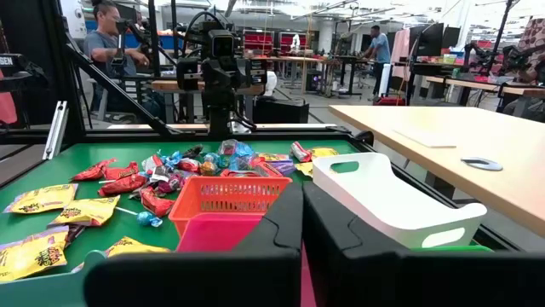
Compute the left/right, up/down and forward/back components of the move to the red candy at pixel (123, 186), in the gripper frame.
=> 25.8 cm to the left; 15.9 cm down; 31.6 cm forward
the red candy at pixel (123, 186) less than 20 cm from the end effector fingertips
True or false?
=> false
